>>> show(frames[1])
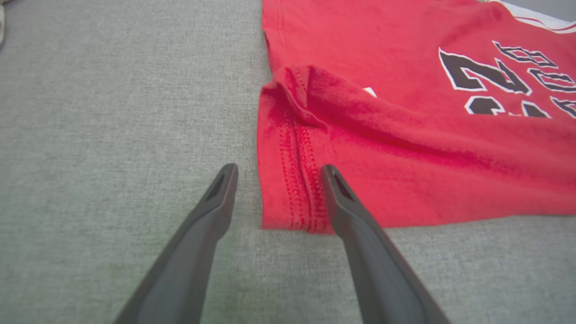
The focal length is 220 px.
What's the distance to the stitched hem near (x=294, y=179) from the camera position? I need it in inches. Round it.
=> 4in
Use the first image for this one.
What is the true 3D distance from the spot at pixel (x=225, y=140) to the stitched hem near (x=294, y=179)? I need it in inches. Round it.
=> 2in
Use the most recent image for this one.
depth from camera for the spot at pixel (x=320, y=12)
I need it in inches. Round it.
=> 8in
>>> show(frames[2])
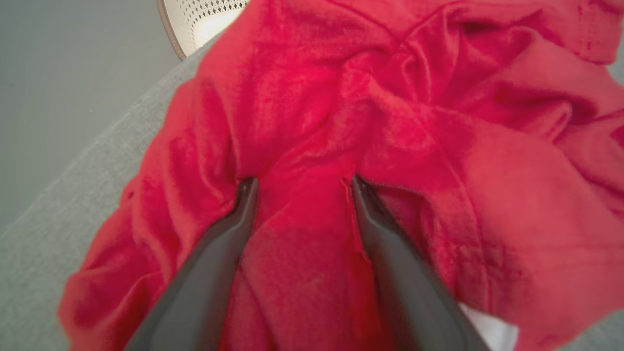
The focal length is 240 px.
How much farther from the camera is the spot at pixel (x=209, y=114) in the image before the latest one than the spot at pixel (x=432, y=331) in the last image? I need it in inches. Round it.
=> 3in
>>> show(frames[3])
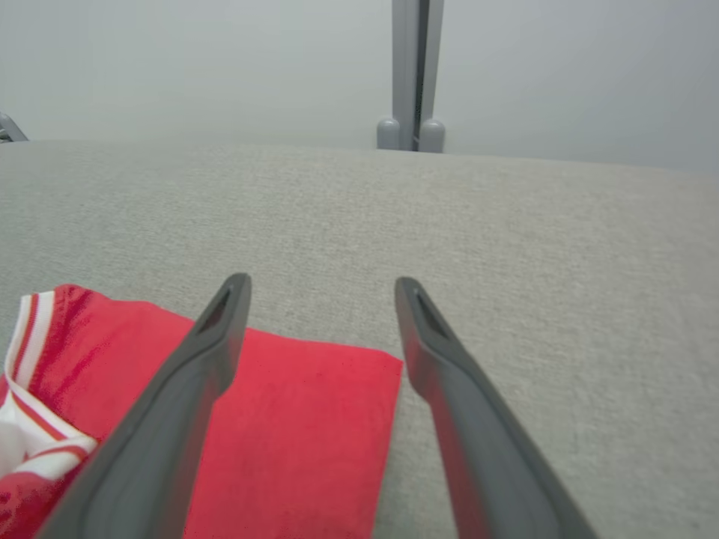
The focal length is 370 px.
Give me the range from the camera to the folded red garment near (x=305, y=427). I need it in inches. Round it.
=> 7in
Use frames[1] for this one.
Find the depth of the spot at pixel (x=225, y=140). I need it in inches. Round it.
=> 5in
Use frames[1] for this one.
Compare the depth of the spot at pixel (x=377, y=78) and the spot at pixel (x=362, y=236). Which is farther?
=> the spot at pixel (x=377, y=78)
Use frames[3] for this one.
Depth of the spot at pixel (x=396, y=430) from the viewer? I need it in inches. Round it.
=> 7in
